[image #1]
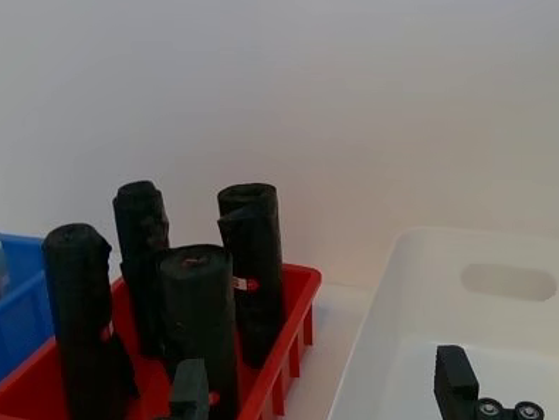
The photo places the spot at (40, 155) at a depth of 69.0 centimeters.
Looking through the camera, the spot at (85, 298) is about 38.0 centimeters away.
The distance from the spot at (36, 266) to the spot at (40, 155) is 16.6 centimeters.
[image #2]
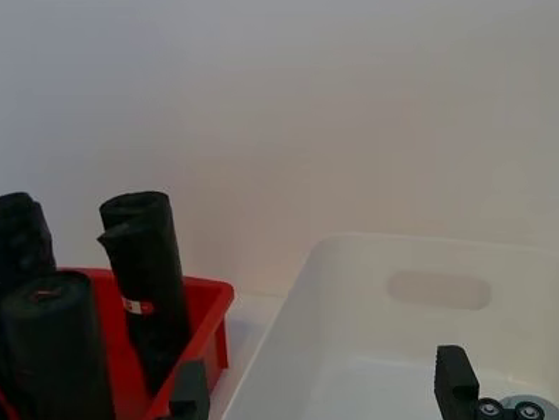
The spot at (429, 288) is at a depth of 43.7 centimeters.
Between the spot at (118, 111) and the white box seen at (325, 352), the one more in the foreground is the white box seen at (325, 352).
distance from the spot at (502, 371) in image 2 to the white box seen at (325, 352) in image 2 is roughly 14.1 centimeters
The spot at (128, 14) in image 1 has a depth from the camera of 58.2 centimeters.
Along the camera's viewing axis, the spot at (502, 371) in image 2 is 43.4 centimeters out.
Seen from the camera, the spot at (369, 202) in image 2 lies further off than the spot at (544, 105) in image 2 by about 7.6 centimeters.
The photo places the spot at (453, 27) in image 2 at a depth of 42.6 centimeters.
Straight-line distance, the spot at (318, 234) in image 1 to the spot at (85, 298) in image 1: 29.2 centimeters.
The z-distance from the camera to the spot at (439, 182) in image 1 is 54.6 centimeters.
